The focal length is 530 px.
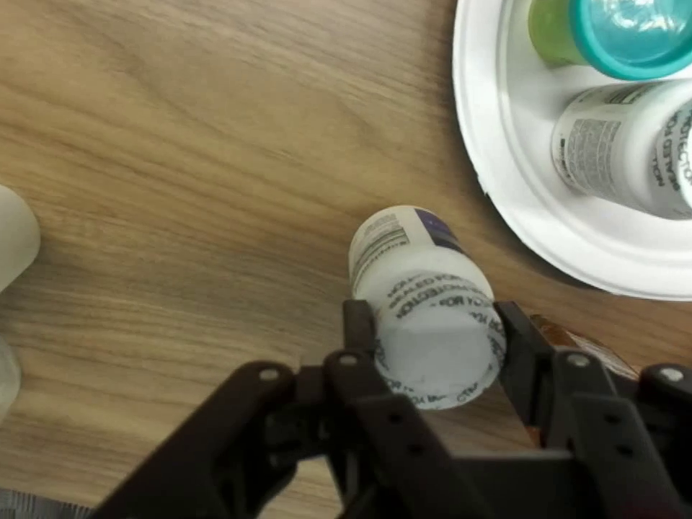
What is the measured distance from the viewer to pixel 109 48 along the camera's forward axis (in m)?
0.214

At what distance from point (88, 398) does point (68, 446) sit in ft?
0.105

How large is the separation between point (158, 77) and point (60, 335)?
13.1cm

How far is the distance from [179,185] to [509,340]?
0.155 metres

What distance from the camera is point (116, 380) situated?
0.260 m

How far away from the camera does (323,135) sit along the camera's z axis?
0.227 metres

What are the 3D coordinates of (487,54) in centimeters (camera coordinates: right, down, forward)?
(5.4, -7.8, 20.2)

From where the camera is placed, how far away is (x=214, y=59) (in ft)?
0.709

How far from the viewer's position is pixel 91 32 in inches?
8.32

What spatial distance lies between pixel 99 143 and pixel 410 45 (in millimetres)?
137

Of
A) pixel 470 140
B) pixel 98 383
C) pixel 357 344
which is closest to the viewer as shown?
pixel 357 344

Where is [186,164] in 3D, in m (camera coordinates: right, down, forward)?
(-0.070, -0.041, 0.229)

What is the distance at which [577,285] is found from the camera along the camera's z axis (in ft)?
0.830

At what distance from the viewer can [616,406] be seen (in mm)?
101

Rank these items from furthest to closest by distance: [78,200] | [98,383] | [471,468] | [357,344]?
[98,383] > [78,200] > [357,344] > [471,468]

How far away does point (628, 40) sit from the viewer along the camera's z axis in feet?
0.549

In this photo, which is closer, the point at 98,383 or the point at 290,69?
the point at 290,69

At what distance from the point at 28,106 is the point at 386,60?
0.493 ft

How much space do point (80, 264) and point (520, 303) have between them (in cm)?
20.7

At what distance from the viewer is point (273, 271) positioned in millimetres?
245

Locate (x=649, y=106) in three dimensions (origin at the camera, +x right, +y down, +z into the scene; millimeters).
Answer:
(96, -48, 169)

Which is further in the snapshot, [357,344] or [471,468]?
[357,344]
